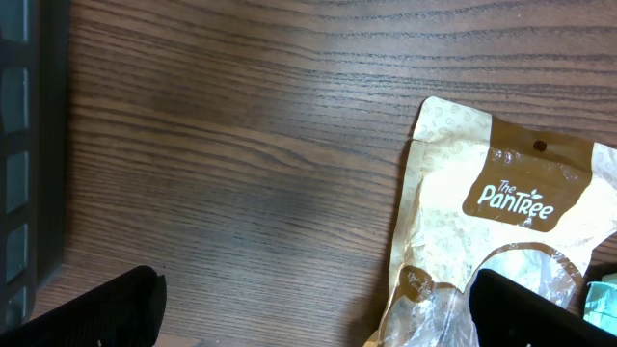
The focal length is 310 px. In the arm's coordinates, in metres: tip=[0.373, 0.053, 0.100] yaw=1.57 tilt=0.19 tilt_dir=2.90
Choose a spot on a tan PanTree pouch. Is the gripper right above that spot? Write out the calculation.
Tan PanTree pouch: pixel (508, 207)
Where the gripper would land: (300, 182)
Gap right in the image ≈ 0.131 m
Gap up in the image ≈ -0.012 m
Image right, in the arm's axes = (cos(yaw), sin(yaw)) = (cos(1.57), sin(1.57)) = (0.001, 1.000)
Image up, in the arm's axes = (-sin(yaw), cos(yaw)) = (-1.000, 0.001)
Move = gap right × image right + gap up × image up = 0.131 × (0.001, 1.000) + (-0.012) × (-1.000, 0.001) = (0.012, 0.131) m
Goal = tip + move = (0.373, 0.053) + (0.012, 0.131) = (0.385, 0.184) m
Distance to move = √(0.012² + 0.131²) = 0.132 m
Lined up (within 0.02 m)? 0.132 ≥ 0.02, so no
